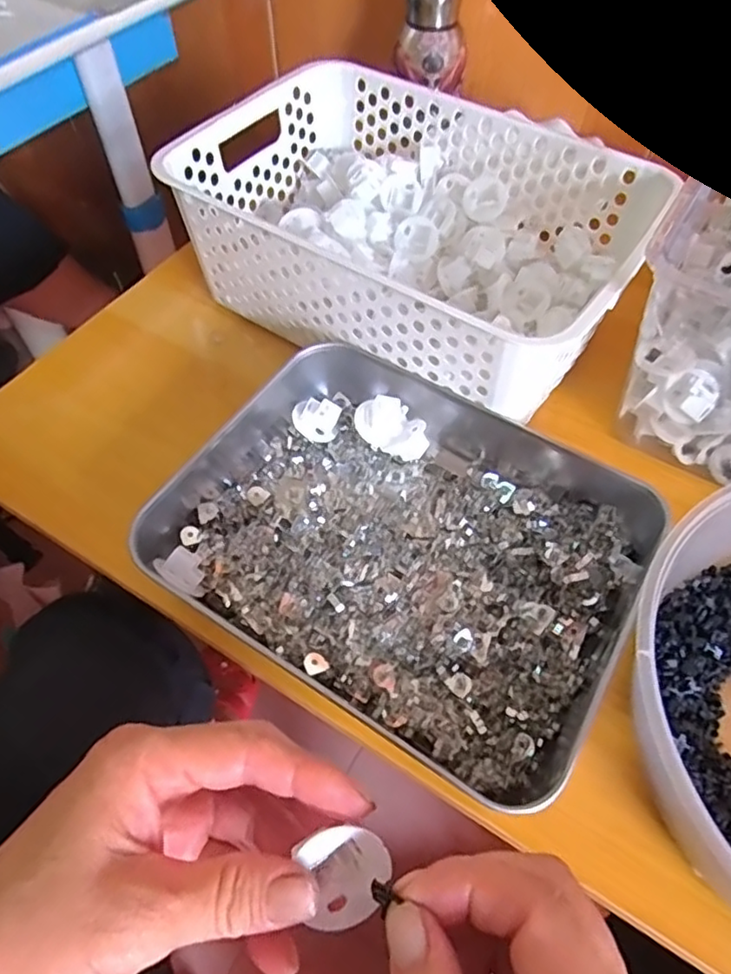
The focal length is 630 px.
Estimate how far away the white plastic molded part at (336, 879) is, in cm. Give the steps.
Endpoints: (342, 825), (342, 932)
Real size: about 3.4 cm
Size in the image = 932 - 825 = 107 px
Depth = focal length * real size / size in the image = 630 * 3.4 / 107 = 20.0 cm
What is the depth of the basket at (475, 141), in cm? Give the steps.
Endpoints: (167, 144), (616, 304)
Real size: about 34.5 cm
Size in the image = sqrt((616 - 167)^2 + (304 - 144)^2) = 477 px
Depth = focal length * real size / size in the image = 630 * 34.5 / 477 = 45.6 cm
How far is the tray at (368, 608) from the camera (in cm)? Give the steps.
Endpoints: (138, 512), (587, 735)
Real size: about 29.6 cm
Size in the image = sqrt((587 - 138)^2 + (735 - 512)^2) = 501 px
Depth = focal length * real size / size in the image = 630 * 29.6 / 501 = 37.2 cm
